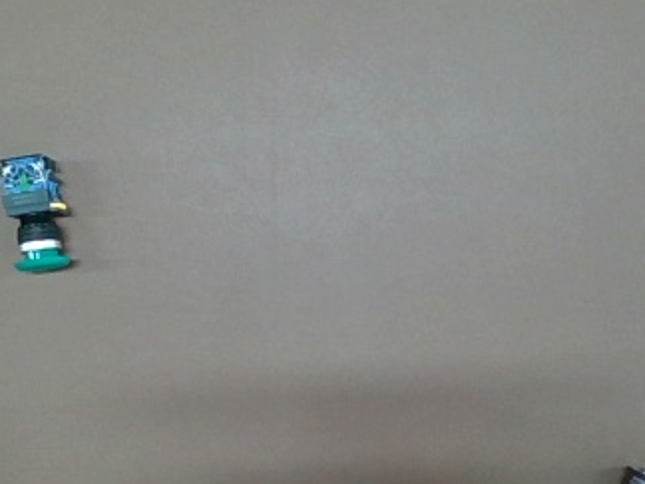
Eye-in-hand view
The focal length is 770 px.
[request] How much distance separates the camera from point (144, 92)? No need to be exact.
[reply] 0.56 meters
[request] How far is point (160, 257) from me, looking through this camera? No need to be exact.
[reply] 0.56 meters
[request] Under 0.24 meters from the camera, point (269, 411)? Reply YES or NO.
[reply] NO
